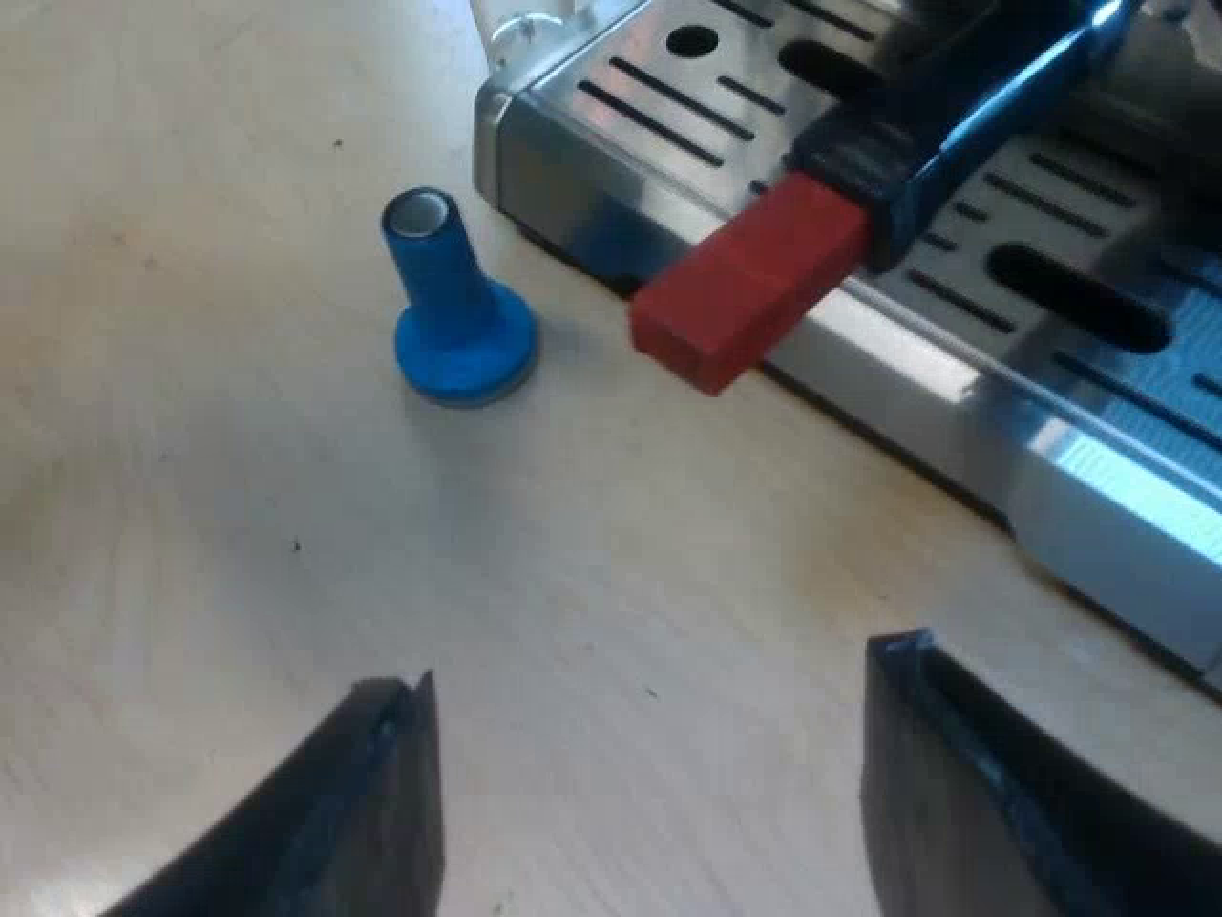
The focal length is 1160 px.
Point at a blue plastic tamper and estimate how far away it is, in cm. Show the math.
Location: (457, 306)
Edges: (382, 222), (503, 394)
Span in pixels = √((503 − 382)² + (394 − 222)²) = 210 px
Physical span ≈ 7.2 cm
Depth = focal length × physical span ÷ span in pixels = 1160 × 7.2 ÷ 210 = 39.8 cm
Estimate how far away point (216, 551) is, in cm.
39.0
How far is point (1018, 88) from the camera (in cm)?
23.9
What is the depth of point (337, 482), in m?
0.399
